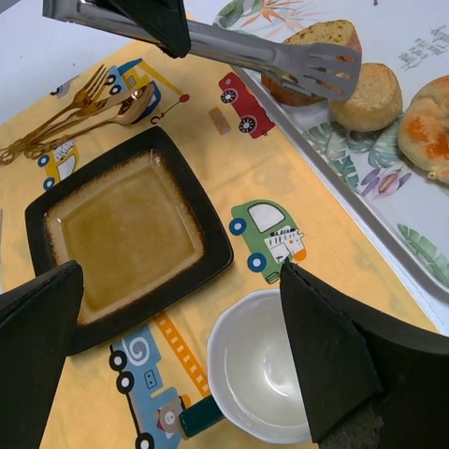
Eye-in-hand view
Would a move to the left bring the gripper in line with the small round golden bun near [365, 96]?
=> no
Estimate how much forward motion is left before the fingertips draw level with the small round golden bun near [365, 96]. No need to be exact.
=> around 22 centimetres
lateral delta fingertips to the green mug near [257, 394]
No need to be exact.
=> right 4 centimetres
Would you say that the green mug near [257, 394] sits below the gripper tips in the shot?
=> yes
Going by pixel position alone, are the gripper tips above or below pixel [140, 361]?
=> above
